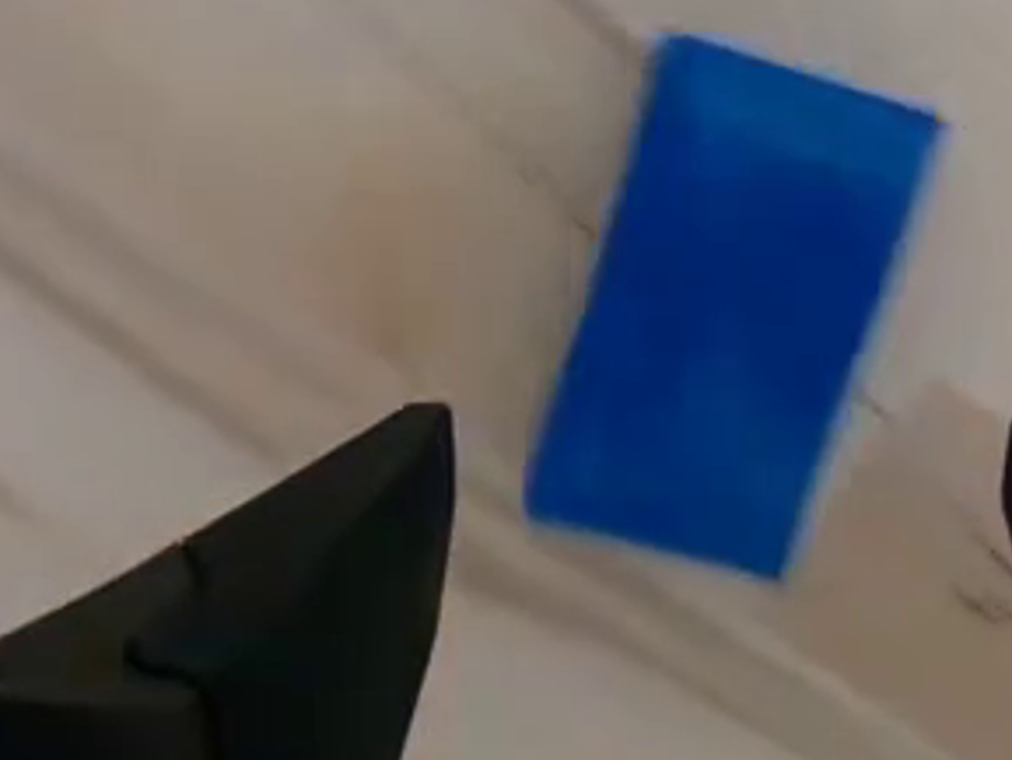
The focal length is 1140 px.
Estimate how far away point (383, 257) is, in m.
0.145
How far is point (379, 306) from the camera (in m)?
0.146
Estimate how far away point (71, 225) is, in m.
0.140
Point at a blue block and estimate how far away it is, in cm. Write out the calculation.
Position in the image: (733, 302)
Edges: (659, 551), (804, 71)
Apparent span = √((804 − 659)² + (551 − 71)²) = 501 px
Actual span ≈ 6.1 cm
Distance = focal length × actual span / apparent span = 1140 × 6.1 / 501 = 13.9 cm
